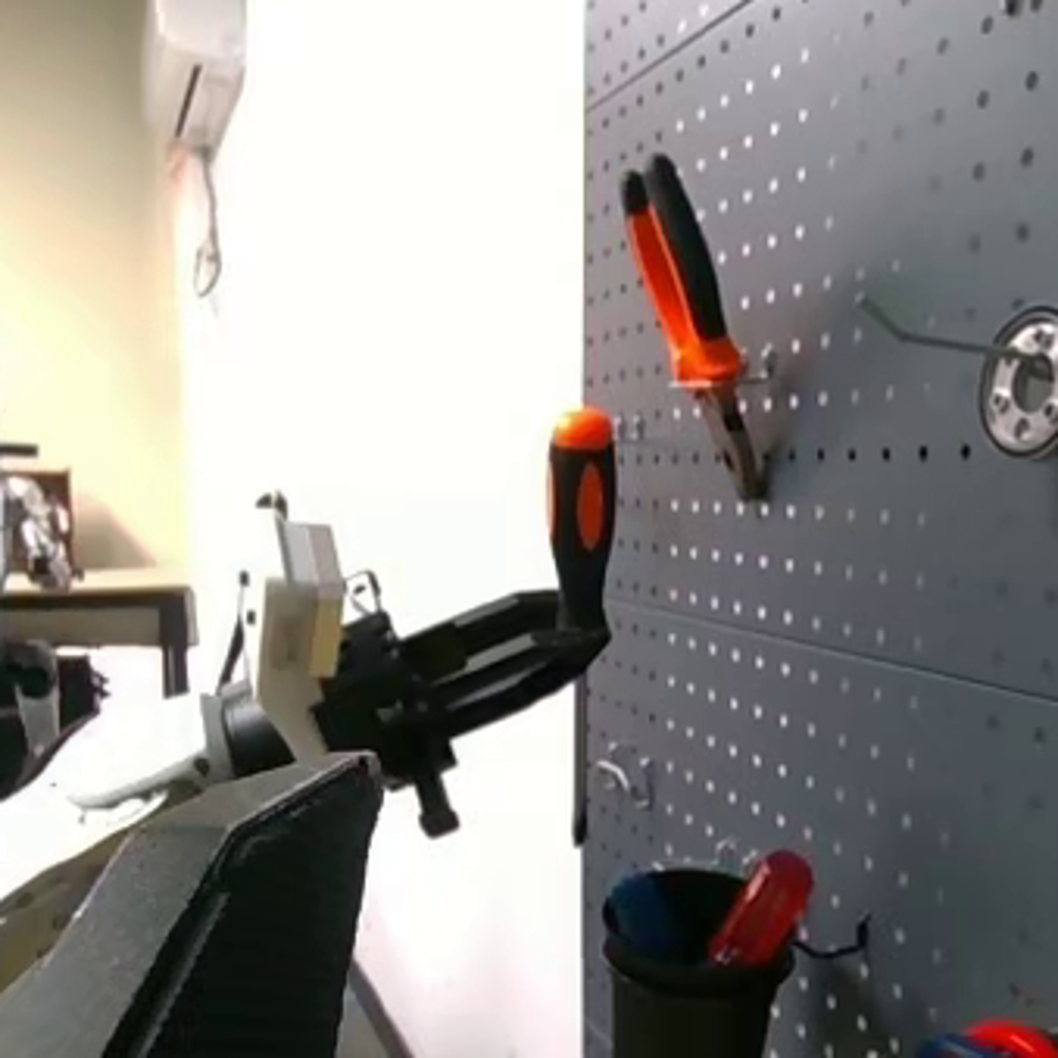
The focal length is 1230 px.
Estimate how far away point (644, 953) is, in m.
0.501
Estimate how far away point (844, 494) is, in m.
0.525
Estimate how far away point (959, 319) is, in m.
0.449
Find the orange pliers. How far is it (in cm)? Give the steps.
Pixel: (675, 257)
Edges: (644, 172), (753, 498)
Size in pixels = √((753 - 644)² + (498 - 172)²) = 344 px
True size ≈ 15.5 cm
Distance = focal length × true size / size in pixels = 1230 × 15.5 / 344 = 55.4 cm
